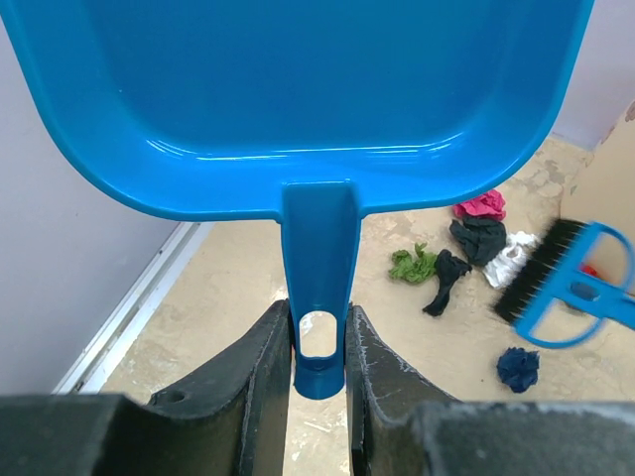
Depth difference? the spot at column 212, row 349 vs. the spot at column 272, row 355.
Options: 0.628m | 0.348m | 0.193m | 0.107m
0.348m

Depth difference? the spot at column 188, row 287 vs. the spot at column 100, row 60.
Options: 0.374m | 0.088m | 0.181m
0.374m

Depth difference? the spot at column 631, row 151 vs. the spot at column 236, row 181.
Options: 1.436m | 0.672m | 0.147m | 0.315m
0.315m

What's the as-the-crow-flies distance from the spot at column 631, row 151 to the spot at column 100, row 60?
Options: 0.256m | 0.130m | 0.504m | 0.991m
0.504m

